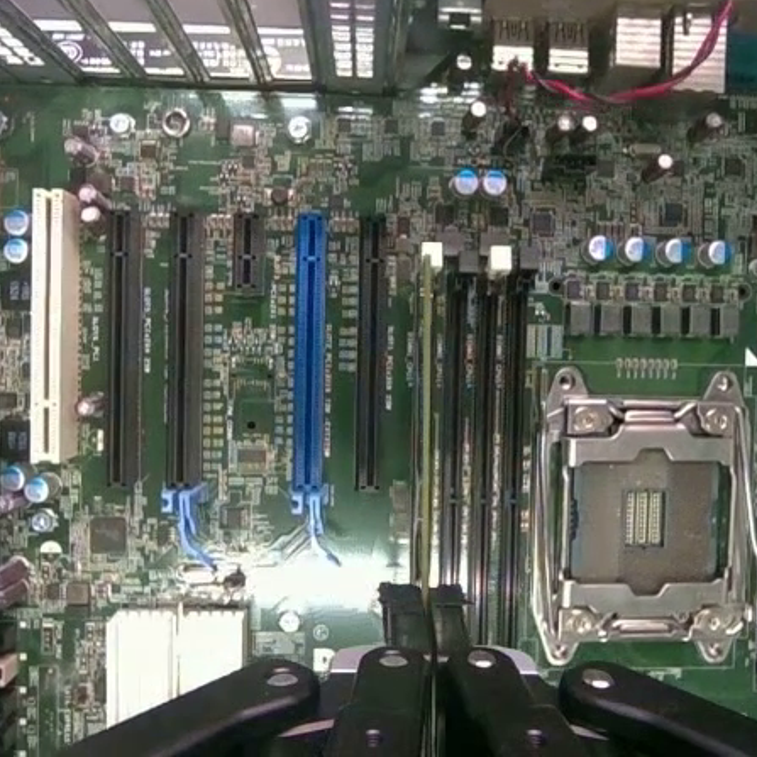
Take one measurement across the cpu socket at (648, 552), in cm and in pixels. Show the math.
Actual size ≈ 8.2 cm
Endpoints: (648, 400), (648, 639)
Apparent size = 639 − 400 = 239 px
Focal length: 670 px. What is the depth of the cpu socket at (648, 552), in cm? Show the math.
Depth = focal length × actual size ÷ apparent size = 670 × 8.2 ÷ 239 = 23.0 cm
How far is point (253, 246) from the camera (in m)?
0.22
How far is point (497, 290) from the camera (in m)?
0.22
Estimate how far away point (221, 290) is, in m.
0.22
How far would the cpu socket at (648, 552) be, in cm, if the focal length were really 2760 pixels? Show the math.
Depth = focal length × actual size ÷ apparent size = 2760 × 8.2 ÷ 239 = 94.7 cm
